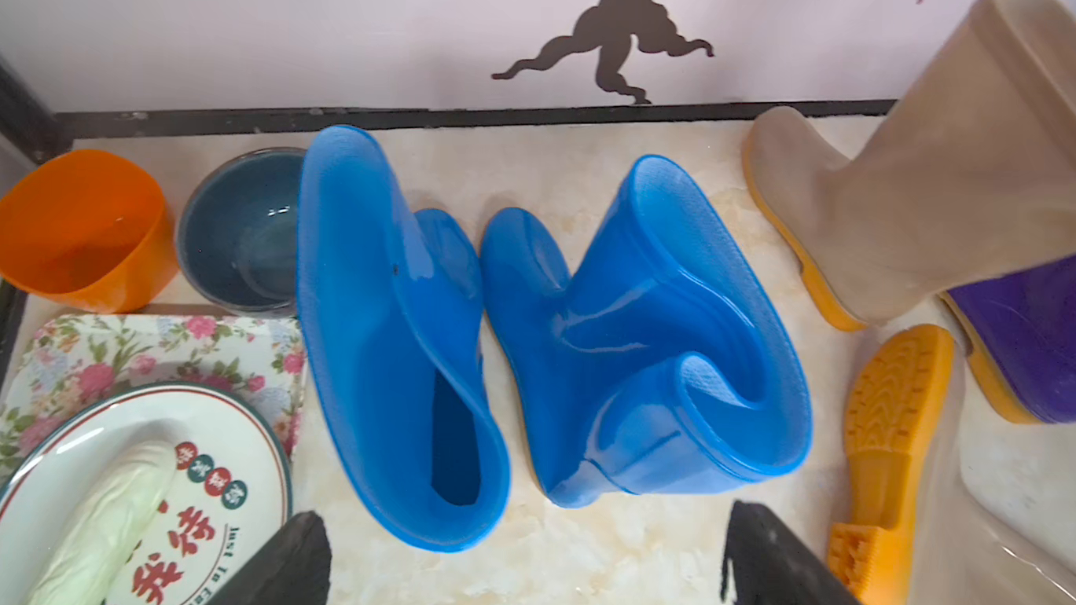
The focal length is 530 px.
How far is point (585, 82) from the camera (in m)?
0.600
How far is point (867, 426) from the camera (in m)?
0.447
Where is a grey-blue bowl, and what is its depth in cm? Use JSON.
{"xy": [235, 233], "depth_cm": 44.8}
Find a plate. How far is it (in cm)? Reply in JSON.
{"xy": [225, 508], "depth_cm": 38.2}
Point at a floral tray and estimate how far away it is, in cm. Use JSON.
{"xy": [88, 357], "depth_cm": 41.7}
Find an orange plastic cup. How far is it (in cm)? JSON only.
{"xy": [78, 233], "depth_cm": 43.8}
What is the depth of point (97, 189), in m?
0.430
